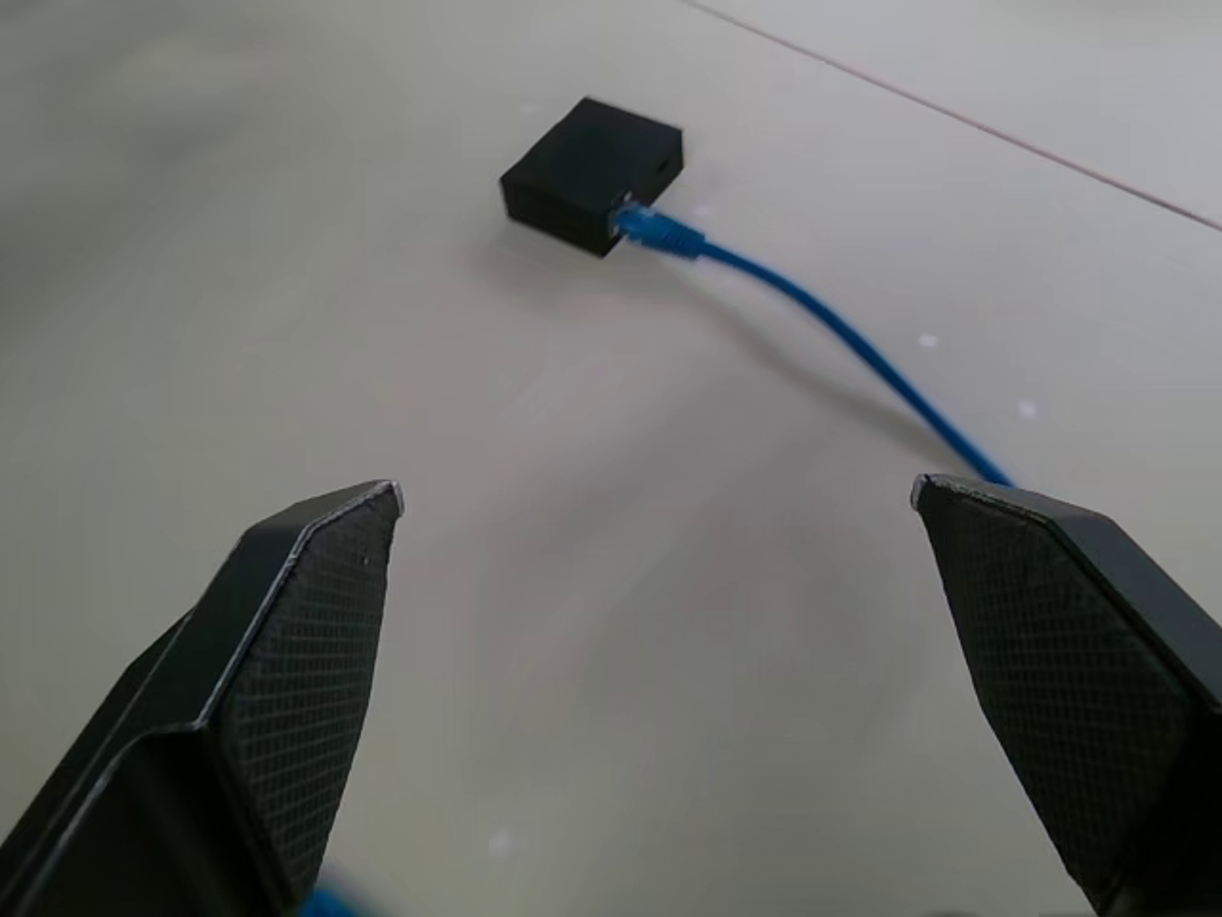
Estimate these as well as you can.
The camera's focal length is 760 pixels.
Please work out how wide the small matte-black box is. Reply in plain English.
I'd estimate 5.6 cm.
